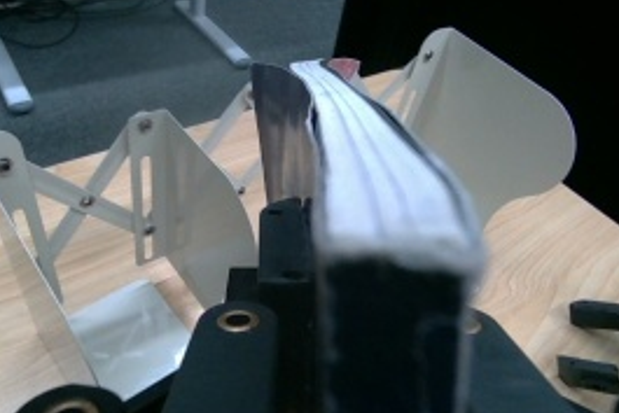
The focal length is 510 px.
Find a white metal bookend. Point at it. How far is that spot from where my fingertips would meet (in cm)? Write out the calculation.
Where the fingertips would meet: at (312, 246), depth ≈ 11.4 cm
White metal bookend: at (494, 124), depth ≈ 37.5 cm
Forward = object depth − fingertip depth = 37.5 − 11.4 = 26.1 cm
Right of the fingertips ≈ 15.7 cm
Down from the fingertips ≈ -7.3 cm
Total distance = √(forward² + right² + down²) = √(26.1² + 15.7² + (-7.3)²) = 31.3 cm
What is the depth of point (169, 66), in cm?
174.9
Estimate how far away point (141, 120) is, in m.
0.286
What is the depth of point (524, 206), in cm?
51.1
